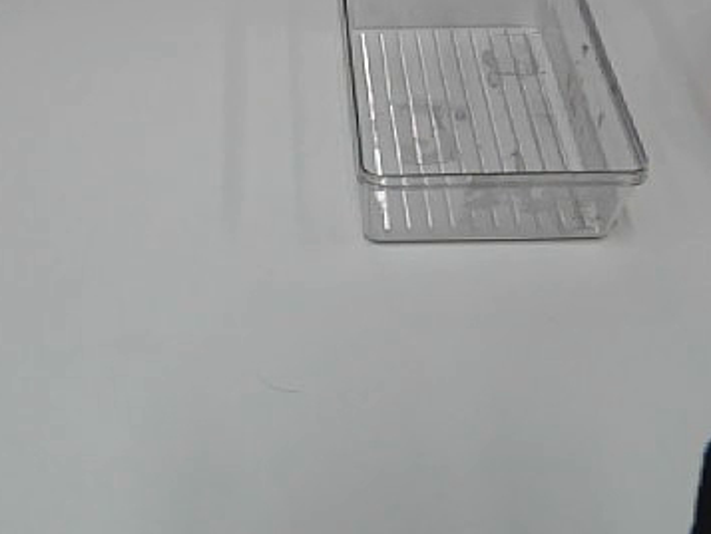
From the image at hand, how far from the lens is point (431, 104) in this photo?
549 mm

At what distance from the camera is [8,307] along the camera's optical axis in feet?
1.438

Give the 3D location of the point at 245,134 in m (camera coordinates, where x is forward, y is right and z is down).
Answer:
(0.525, -0.059, -0.071)

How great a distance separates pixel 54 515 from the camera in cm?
37.5

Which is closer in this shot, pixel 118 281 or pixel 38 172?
pixel 118 281

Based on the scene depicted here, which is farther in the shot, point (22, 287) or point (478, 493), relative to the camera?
point (22, 287)

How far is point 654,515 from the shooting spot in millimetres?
393

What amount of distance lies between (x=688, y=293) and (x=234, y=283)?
0.212m

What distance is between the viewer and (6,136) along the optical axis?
51.2cm

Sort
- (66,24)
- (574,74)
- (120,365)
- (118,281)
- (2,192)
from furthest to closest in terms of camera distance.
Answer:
(66,24) > (574,74) > (2,192) > (118,281) > (120,365)

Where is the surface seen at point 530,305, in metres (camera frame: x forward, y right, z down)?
(0.459, 0.081, 0.018)

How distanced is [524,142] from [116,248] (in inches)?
8.79

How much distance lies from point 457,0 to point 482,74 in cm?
5.1

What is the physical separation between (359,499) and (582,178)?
0.580 ft

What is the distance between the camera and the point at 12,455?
391 millimetres

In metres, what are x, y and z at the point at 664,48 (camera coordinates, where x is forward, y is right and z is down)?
(0.593, 0.182, -0.129)

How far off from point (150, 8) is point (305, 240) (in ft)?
0.688

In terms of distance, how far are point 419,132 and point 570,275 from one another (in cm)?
11.9

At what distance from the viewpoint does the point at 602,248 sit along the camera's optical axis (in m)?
0.487

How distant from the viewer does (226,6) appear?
0.598m

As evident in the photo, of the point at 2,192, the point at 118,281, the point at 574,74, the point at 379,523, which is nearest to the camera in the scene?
the point at 379,523

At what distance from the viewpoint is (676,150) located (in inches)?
21.11
